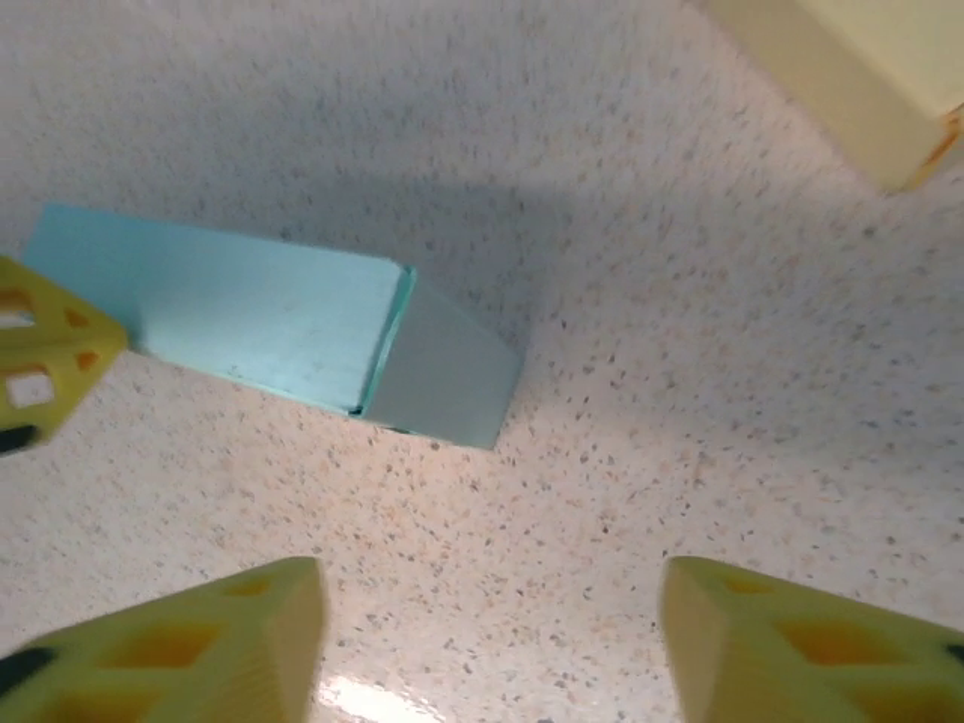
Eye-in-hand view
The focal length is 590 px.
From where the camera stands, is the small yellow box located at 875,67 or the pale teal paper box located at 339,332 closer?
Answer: The pale teal paper box is the nearer one.
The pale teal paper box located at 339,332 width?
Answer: I'd say 4 cm.
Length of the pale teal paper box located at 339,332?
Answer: About 18 cm.
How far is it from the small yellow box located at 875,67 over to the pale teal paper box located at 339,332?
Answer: Somewhere around 18 cm.
